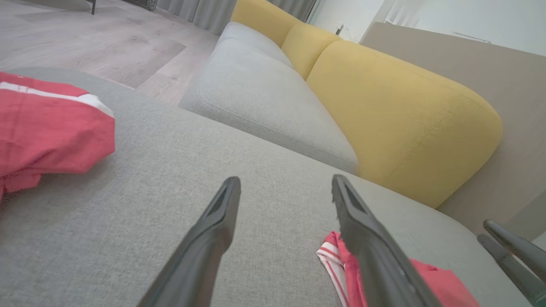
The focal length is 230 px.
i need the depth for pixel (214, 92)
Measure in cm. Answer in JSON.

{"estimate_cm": 61.3}

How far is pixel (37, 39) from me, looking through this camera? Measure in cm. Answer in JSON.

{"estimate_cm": 109.6}

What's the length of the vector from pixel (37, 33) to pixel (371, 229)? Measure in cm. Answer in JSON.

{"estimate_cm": 170.1}

